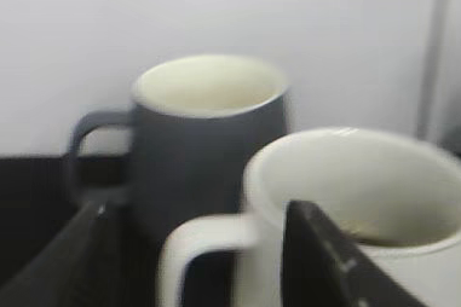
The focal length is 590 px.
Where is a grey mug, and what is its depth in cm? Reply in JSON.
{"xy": [231, 116], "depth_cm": 27.6}
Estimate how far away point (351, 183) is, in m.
0.247
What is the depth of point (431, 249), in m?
0.177
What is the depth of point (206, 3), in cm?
37.3
